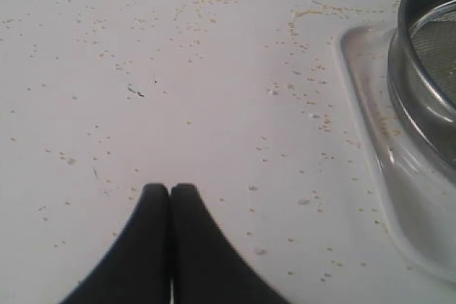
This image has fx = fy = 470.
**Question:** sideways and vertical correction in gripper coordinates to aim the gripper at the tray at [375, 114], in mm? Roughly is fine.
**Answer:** right 132mm, then down 46mm

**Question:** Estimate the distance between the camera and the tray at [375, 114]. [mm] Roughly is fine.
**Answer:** roughly 297mm

